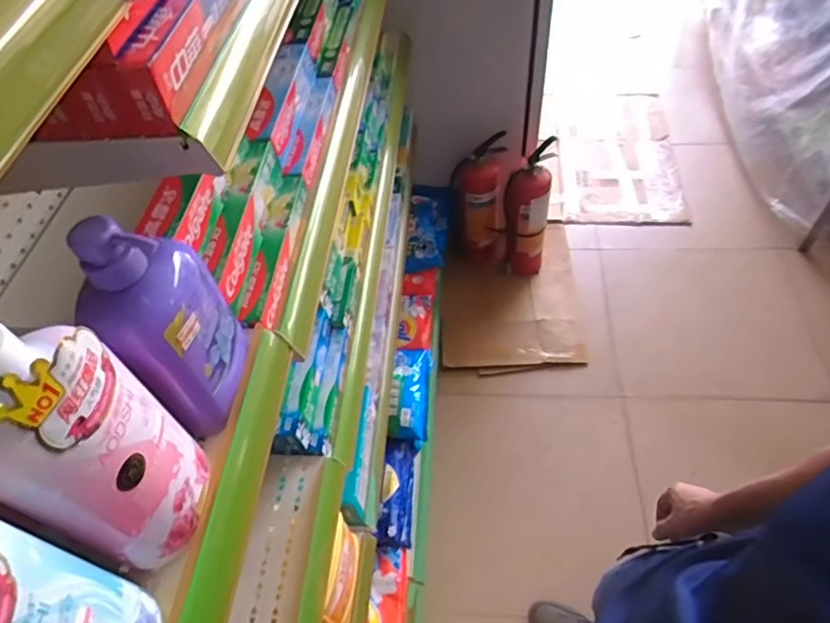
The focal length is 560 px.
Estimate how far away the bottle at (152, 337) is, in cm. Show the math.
Edge pixels: (69, 230), (237, 393)
True size ≈ 16.8 cm
Apparent size = √((237 - 69)² + (393 - 230)²) = 234 px
Depth = focal length × true size / apparent size = 560 × 16.8 / 234 = 40.2 cm
